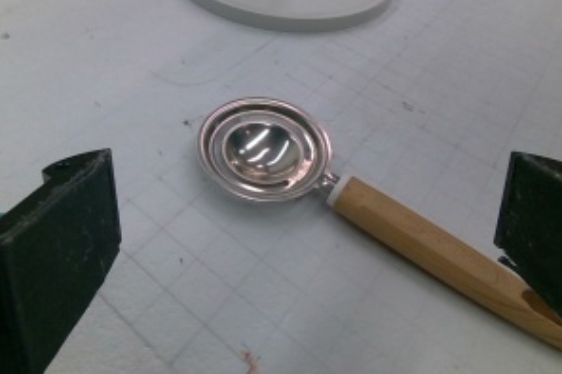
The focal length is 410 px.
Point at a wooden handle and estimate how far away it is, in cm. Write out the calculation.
Position in the image: (401, 228)
Endpoints: (450, 283), (471, 250)
Apparent size = √((471 - 450)² + (283 - 250)²) = 39 px
True size ≈ 1.8 cm
Depth = focal length × true size / apparent size = 410 × 1.8 / 39 = 18.9 cm
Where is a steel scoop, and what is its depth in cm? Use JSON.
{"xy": [264, 143], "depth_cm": 22.8}
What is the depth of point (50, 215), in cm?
6.9
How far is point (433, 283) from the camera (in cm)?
19.6
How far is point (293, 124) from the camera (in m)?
0.24
